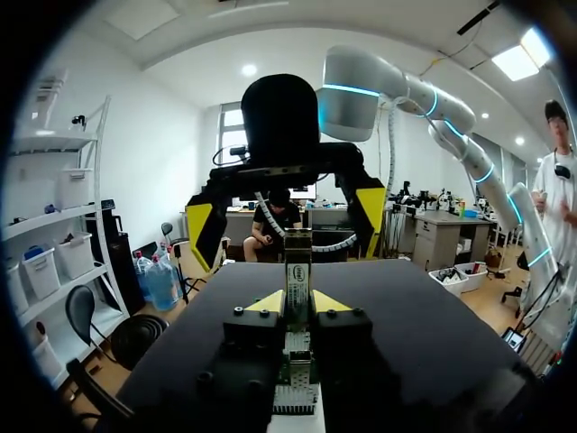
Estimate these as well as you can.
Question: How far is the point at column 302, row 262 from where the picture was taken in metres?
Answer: 0.10 meters

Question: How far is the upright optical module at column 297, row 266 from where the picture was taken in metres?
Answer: 0.10 meters

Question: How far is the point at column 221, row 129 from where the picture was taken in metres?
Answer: 3.00 meters

